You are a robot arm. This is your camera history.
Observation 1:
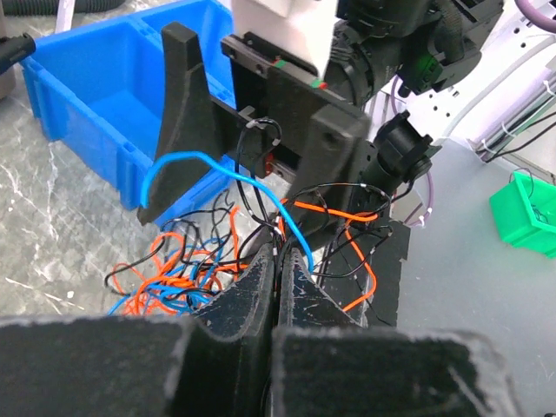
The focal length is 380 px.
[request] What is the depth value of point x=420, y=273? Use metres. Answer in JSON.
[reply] {"value_m": 0.565}
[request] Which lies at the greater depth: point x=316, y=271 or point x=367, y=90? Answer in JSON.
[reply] {"value": "point x=316, y=271"}
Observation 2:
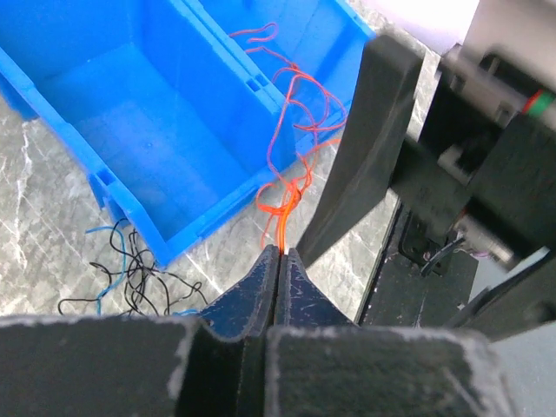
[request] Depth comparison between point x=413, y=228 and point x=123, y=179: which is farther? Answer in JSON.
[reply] {"value": "point x=413, y=228"}
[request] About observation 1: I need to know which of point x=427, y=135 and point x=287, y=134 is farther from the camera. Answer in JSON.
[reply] {"value": "point x=427, y=135"}
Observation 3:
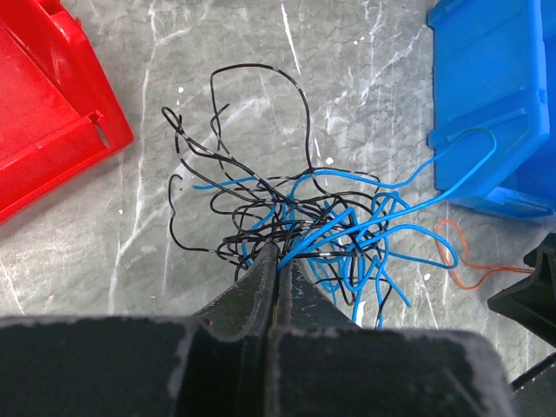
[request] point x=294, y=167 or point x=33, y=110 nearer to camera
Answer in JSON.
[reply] {"value": "point x=33, y=110"}
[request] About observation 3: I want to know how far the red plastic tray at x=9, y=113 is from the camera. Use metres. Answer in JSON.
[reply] {"value_m": 0.224}
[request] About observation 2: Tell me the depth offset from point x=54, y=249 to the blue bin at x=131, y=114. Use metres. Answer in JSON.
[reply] {"value_m": 0.057}
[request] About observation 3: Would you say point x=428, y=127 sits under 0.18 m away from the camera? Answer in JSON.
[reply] {"value": false}
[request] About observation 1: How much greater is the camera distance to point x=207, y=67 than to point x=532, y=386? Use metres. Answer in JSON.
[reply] {"value_m": 0.132}
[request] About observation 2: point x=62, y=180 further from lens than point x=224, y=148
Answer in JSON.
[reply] {"value": false}
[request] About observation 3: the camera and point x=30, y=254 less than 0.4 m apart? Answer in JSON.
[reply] {"value": true}
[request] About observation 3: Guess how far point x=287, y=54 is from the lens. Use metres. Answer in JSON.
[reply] {"value_m": 0.311}
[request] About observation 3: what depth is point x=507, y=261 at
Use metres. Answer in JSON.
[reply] {"value_m": 0.390}
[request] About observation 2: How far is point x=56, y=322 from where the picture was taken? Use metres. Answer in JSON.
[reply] {"value_m": 0.035}
